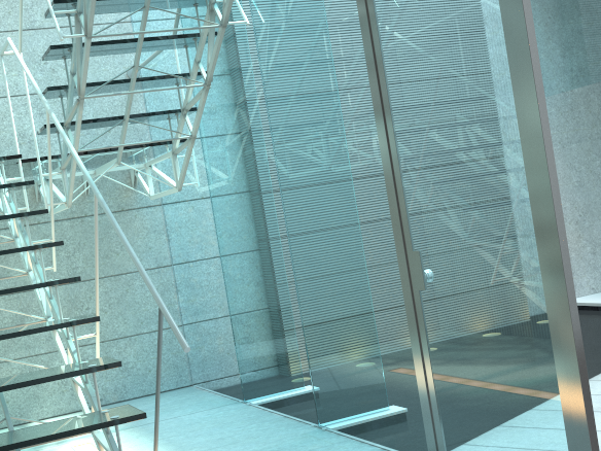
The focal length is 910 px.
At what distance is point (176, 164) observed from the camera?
504 cm

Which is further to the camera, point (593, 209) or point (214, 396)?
point (593, 209)

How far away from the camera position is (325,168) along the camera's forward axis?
3819 millimetres

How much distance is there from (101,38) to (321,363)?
9.37ft

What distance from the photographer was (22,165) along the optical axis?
4.84 m

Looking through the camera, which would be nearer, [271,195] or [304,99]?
[304,99]

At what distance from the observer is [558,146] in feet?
24.2

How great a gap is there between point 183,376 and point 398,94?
3.25m

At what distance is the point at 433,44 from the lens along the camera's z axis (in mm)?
3019

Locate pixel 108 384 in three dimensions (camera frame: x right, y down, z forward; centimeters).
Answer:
(-123, 102, 572)

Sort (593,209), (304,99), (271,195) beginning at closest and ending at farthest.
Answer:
(304,99) < (271,195) < (593,209)

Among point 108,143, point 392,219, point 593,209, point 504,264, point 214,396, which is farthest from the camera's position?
point 593,209

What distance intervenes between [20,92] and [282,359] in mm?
2478

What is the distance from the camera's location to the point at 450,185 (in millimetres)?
3053

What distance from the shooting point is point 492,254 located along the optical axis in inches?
114

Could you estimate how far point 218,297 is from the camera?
5.23m

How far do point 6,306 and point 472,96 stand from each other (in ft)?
11.8

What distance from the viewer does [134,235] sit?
5854mm

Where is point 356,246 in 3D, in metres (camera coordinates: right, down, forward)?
(0.22, 0.09, 3.68)

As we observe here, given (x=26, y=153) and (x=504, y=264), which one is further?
(x=26, y=153)

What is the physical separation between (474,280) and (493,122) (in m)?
0.53

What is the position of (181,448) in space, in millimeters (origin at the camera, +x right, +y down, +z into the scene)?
(-562, 1055, 4257)

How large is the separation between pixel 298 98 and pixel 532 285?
5.08 feet
